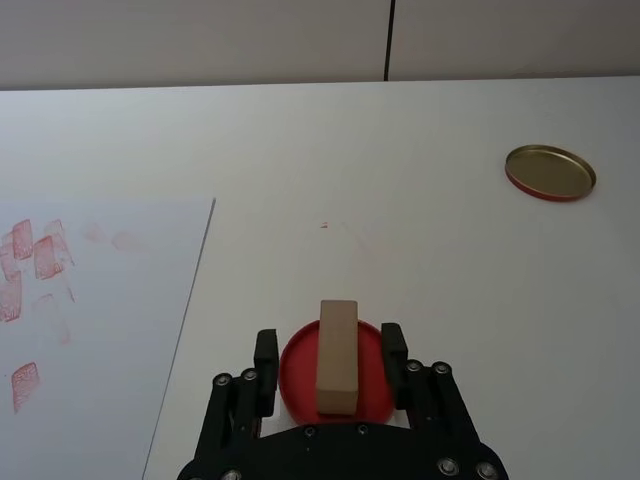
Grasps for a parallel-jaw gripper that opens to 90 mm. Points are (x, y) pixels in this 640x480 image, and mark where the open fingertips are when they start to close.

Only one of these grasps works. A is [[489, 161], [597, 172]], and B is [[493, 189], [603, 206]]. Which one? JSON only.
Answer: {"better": "A", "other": "slips"}

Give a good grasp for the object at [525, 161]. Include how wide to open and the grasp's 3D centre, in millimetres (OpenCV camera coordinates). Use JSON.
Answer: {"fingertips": [[492, 157], [604, 198]], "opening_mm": 90, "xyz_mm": [188, -52, 324]}

